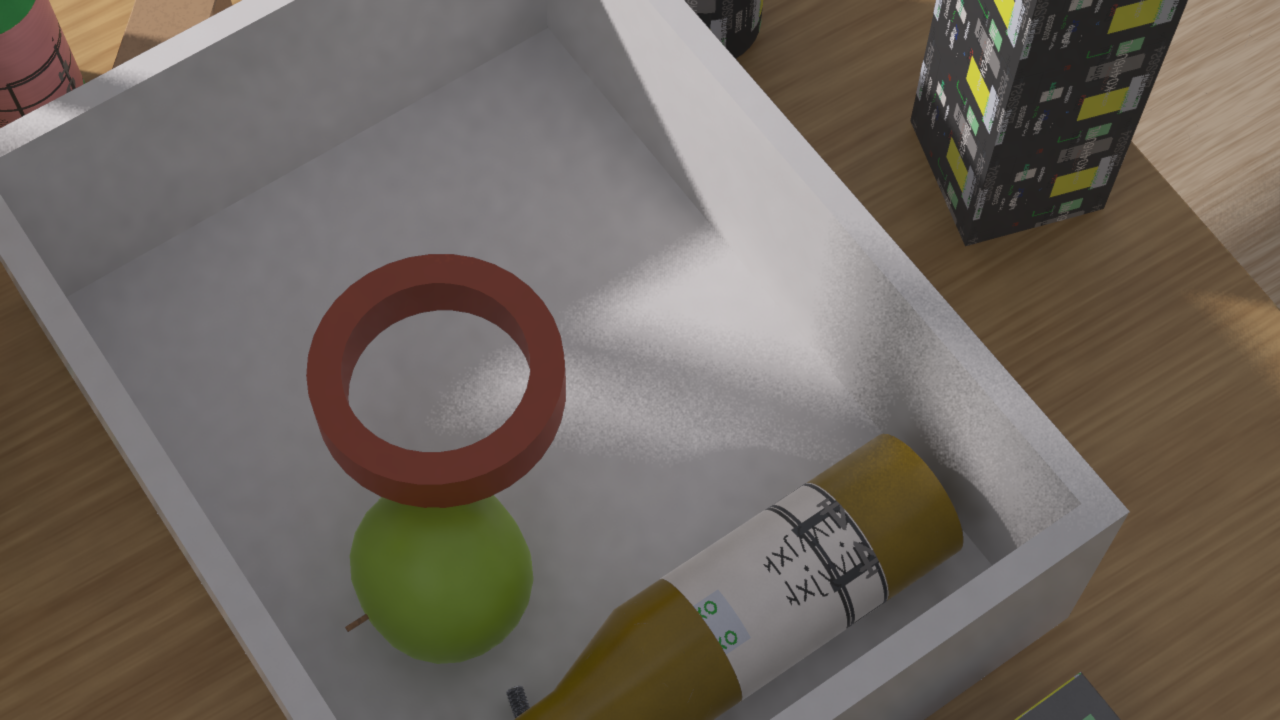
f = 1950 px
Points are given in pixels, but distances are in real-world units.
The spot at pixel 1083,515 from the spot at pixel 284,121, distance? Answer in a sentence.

The direct distance between the spot at pixel 1083,515 and the spot at pixel 284,121 works out to 412 millimetres.

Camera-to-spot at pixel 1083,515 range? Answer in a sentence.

From the viewpoint of this photo, the spot at pixel 1083,515 is 737 millimetres away.

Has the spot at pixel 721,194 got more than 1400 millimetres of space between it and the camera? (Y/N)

N

